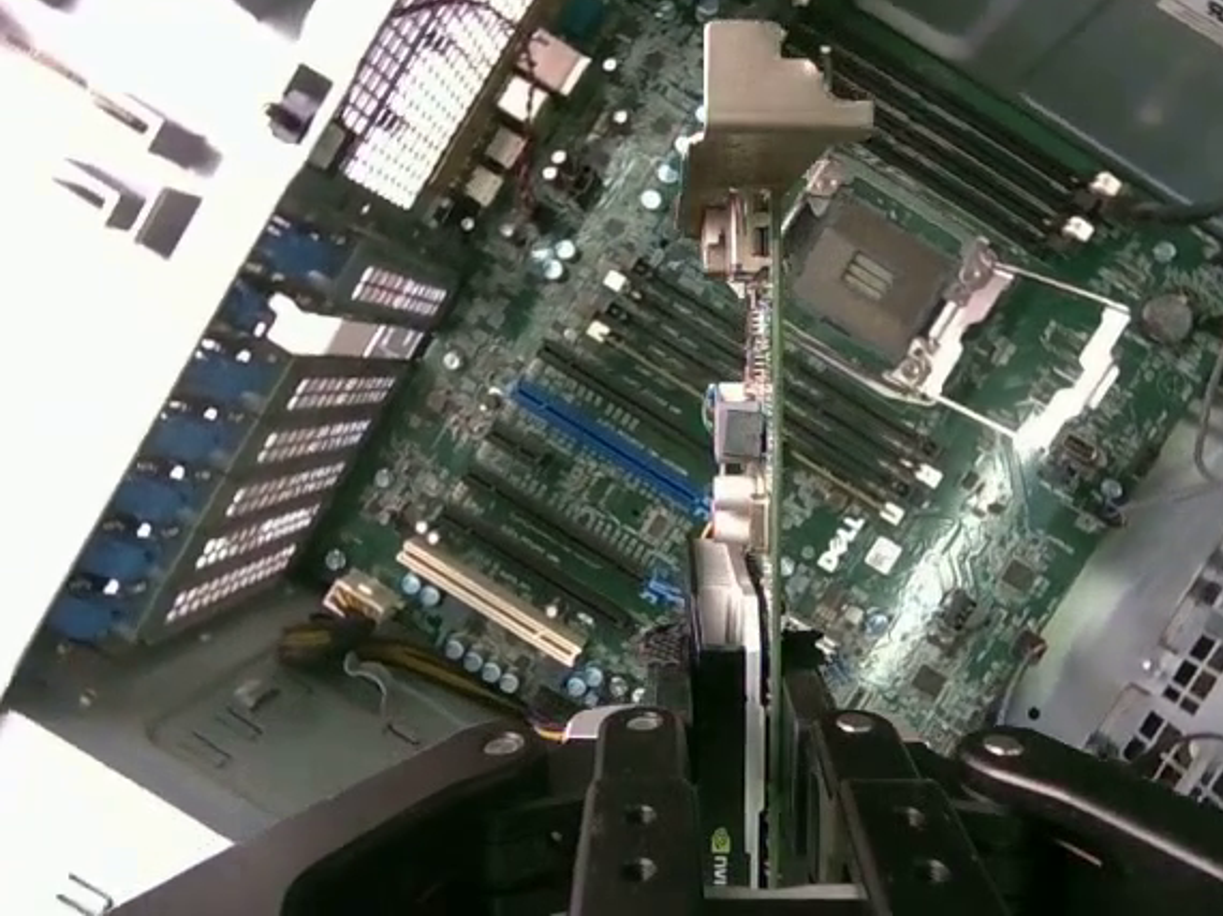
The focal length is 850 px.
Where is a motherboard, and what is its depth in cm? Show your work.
Position in the image: (522, 509)
Edge pixels: (453, 219), (1069, 585)
Size in the image = √((1069 − 453)² + (585 − 219)²) = 717 px
Real size ≈ 29.8 cm
Distance from the camera = focal length × real size / size in the image = 850 × 29.8 / 717 = 35.3 cm
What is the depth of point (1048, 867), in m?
0.095
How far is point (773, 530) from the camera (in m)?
0.144
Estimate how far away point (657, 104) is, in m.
0.350
